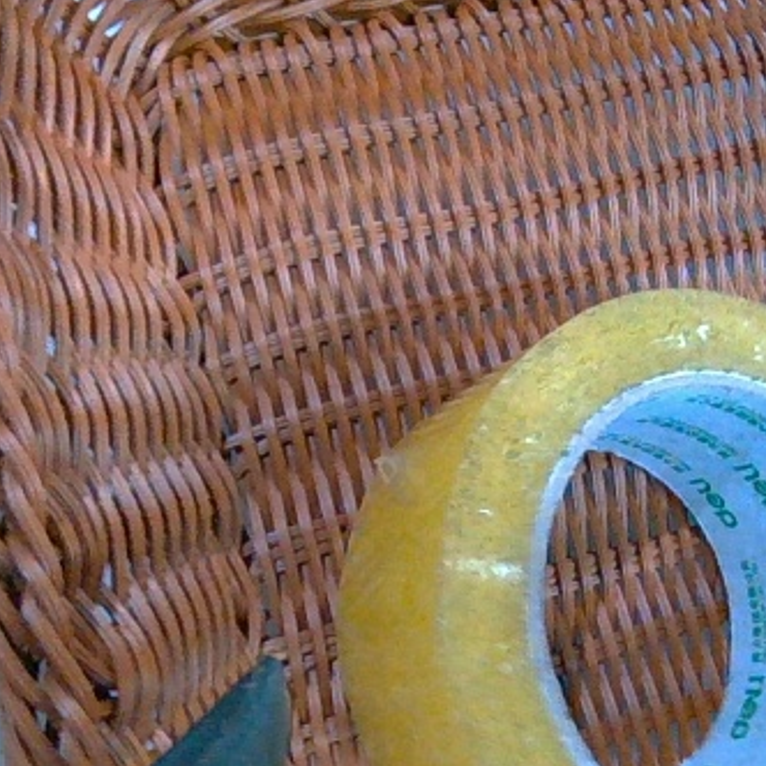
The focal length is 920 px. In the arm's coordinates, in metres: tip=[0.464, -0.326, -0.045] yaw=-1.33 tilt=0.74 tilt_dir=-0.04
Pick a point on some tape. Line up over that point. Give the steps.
Tape: at (467, 628)
Going straight down, the gripper lands at: (431, 687)
Gap right in the picture ≈ 0.005 m
Gap up in the picture ≈ 0.009 m
Picture right, in the arm's axes = (cos(yaw), sin(yaw)) = (cos(-1.33), sin(-1.33)) = (0.238, -0.971)
Picture up, in the arm's axes = (-sin(yaw), cos(yaw)) = (0.971, 0.238)
Move = gap right × picture right + gap up × picture up = 0.005 × (0.238, -0.971) + 0.009 × (0.971, 0.238) = (0.010, -0.003) m
Target = tip + move = (0.464, -0.326) + (0.010, -0.003) = (0.474, -0.329) m
Length of the move = √(0.010² + (-0.003)²) = 0.010 m
Already lined up (within 0.02 m)? 0.010 < 0.02, so yes
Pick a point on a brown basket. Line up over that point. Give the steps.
Brown basket: at (395, 167)
Going straight down, the gripper lands at: (431, 687)
Gap right in the picture ≈ 0.003 m
Gap up in the picture ≈ 0.117 m
Picture right, in the arm's axes = (cos(yaw), sin(yaw)) = (cos(-1.33), sin(-1.33)) = (0.238, -0.971)
Picture up, in the arm's axes = (-sin(yaw), cos(yaw)) = (0.971, 0.238)
Move = gap right × picture right + gap up × picture up = 0.003 × (0.238, -0.971) + 0.117 × (0.971, 0.238) = (0.114, 0.025) m
Target = tip + move = (0.464, -0.326) + (0.114, 0.025) = (0.578, -0.301) m
Length of the move = √(0.114² + 0.025²) = 0.117 m
Already lined up (within 0.02 m)? 0.117 ≥ 0.02, so no
